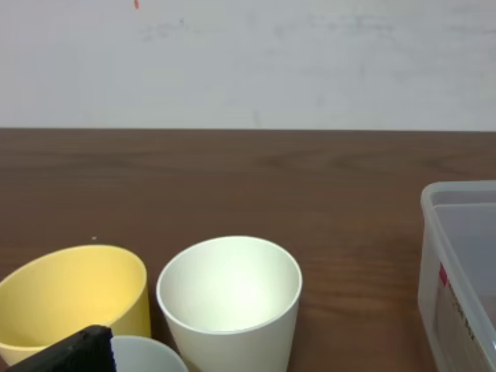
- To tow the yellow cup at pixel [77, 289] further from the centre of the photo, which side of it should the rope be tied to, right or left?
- left
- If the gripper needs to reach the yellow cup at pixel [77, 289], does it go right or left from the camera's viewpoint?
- left
